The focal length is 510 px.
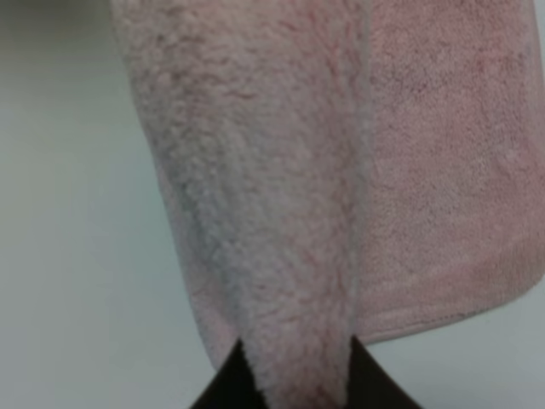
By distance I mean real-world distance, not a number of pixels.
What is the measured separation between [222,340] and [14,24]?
0.144 m

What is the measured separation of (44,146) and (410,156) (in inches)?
5.66

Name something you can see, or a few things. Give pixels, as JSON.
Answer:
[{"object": "towel", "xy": [272, 213]}]

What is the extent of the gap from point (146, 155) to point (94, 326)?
10.9cm

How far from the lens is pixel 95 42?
0.644ft

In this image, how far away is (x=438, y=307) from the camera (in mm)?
216

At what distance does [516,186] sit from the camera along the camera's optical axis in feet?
0.690

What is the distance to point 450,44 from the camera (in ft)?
0.658

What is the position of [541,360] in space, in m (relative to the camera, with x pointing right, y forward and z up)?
(0.048, 0.091, -0.027)

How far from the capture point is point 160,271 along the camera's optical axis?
20.9cm

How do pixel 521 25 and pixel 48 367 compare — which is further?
pixel 521 25

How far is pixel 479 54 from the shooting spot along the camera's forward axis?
202 millimetres

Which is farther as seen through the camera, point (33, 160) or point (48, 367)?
point (33, 160)

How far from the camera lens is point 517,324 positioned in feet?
0.331

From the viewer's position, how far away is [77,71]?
0.197 meters

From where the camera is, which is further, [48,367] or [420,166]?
[420,166]

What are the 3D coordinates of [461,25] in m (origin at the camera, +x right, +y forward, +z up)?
(0.074, 0.201, 0.070)

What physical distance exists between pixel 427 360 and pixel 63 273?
15.5 cm
